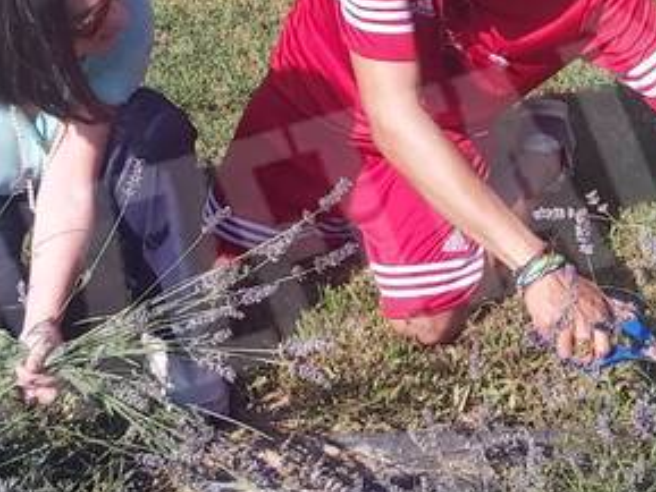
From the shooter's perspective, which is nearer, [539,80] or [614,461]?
[614,461]

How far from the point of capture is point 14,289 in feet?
9.74

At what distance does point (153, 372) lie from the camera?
2598 mm

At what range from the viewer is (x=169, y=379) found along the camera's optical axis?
107 inches

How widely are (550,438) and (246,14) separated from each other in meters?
2.52

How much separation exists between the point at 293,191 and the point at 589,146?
868mm

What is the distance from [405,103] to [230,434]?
2.18 ft

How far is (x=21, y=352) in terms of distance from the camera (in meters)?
2.45

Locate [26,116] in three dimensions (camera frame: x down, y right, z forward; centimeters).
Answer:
(-22, -52, 273)

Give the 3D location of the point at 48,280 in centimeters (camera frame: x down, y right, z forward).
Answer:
(5, -46, 263)

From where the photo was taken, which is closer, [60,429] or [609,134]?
[60,429]

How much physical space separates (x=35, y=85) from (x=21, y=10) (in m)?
0.13

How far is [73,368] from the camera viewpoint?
7.98 feet

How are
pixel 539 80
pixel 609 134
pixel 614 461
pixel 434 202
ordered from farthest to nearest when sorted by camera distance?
pixel 609 134
pixel 539 80
pixel 434 202
pixel 614 461

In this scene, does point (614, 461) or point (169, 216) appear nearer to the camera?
point (614, 461)

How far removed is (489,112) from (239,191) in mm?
586

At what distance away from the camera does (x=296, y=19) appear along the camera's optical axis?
11.2 ft

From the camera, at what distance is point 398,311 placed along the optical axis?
125 inches

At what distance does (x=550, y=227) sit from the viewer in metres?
3.55

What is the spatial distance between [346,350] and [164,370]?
0.57 metres

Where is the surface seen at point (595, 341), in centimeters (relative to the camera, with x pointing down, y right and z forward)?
(14, 39, 226)

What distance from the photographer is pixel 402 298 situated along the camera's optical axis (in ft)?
10.4

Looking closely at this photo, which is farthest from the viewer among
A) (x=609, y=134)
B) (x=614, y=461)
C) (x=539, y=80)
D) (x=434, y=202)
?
(x=609, y=134)
